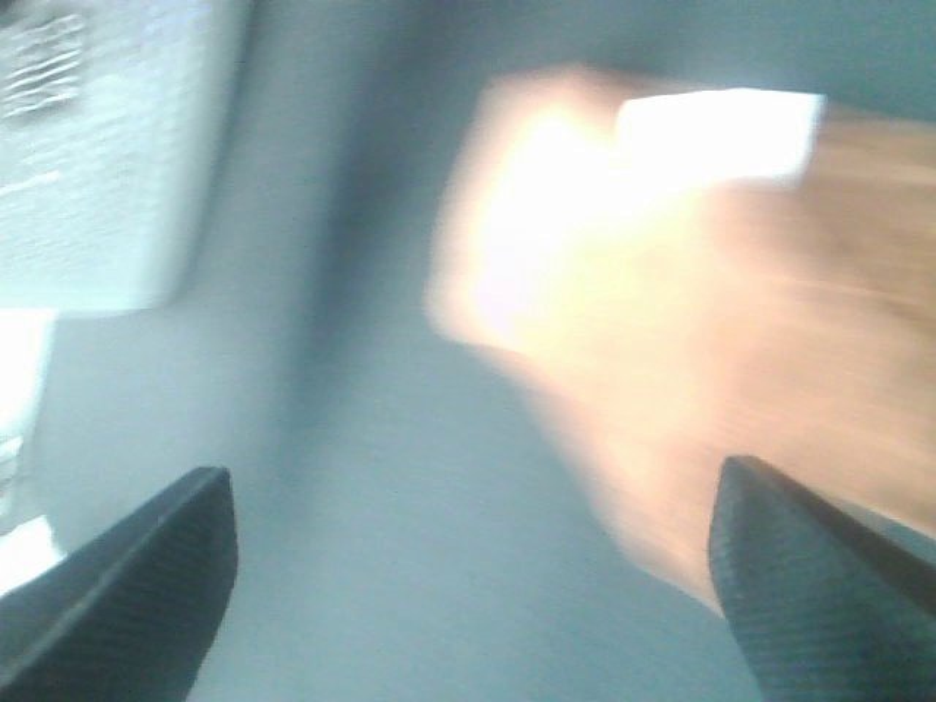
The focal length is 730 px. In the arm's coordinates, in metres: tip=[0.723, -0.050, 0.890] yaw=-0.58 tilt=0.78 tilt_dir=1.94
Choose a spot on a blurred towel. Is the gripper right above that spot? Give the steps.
Blurred towel: pixel (702, 337)
Spot straight below the gripper: (744, 443)
Error right in the picture ≈ -0.012 m
Error up in the picture ≈ 0.034 m
Picture right, in the arm's axes = (cos(yaw), sin(yaw)) = (cos(-0.58), sin(-0.58)) = (0.836, -0.548)
Picture up, in the arm's axes = (-sin(yaw), cos(yaw)) = (0.548, 0.836)
Move = error right × picture right + error up × picture up = -0.012 × (0.836, -0.548) + 0.034 × (0.548, 0.836) = (0.009, 0.035) m
Goal = tip + move = (0.723, -0.050) + (0.009, 0.035) = (0.732, -0.015) m
Length of the move = √(0.009² + 0.035²) = 0.036 m
Lined up (within 0.02 m)? 0.036 ≥ 0.02, so no
